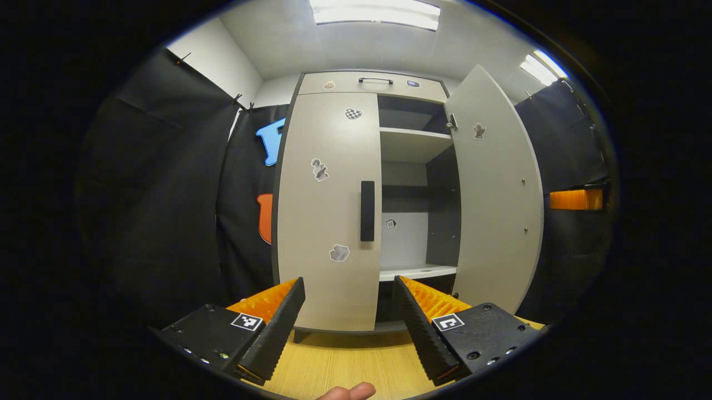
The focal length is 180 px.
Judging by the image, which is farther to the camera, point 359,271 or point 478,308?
point 359,271

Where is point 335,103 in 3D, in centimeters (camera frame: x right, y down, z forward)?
(-5.5, -32.1, 42.4)

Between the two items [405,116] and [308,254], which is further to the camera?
[405,116]

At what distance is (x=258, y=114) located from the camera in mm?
896

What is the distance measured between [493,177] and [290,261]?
0.497m

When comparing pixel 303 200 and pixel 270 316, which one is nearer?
pixel 270 316

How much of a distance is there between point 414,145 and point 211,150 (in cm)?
94.1

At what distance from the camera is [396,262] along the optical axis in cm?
69.2

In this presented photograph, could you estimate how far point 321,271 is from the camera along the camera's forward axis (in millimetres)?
373

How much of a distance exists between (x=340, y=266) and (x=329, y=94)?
530mm

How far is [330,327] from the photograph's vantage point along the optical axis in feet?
1.163

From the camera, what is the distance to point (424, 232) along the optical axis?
686 mm

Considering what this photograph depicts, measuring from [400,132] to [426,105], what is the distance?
19.7 centimetres

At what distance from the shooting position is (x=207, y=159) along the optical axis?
63.2cm

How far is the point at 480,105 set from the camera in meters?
0.266

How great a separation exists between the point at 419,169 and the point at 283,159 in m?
0.529

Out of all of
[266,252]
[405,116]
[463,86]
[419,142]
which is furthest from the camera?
[266,252]

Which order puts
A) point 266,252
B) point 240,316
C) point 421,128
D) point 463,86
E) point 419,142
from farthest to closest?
point 266,252
point 421,128
point 419,142
point 463,86
point 240,316

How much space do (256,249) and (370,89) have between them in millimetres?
941

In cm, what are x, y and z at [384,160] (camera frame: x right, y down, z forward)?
(11.7, -19.4, 68.7)

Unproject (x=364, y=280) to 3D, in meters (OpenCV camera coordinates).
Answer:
(0.022, 0.202, 0.372)

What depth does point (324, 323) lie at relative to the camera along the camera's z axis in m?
0.355

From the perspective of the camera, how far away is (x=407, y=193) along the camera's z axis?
691mm
